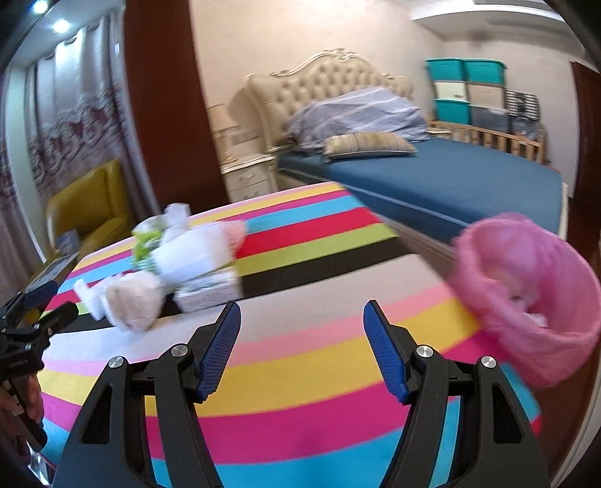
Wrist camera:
Question: Does this frame include the white nightstand? Format: JSON
Answer: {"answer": true}

Question: Locate any table and estimate the distance from the camera (inches). Format: JSON
Answer: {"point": [301, 375], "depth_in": 6.5}

Question: Locate the blue sheet with one point. Format: JSON
Answer: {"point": [443, 180]}

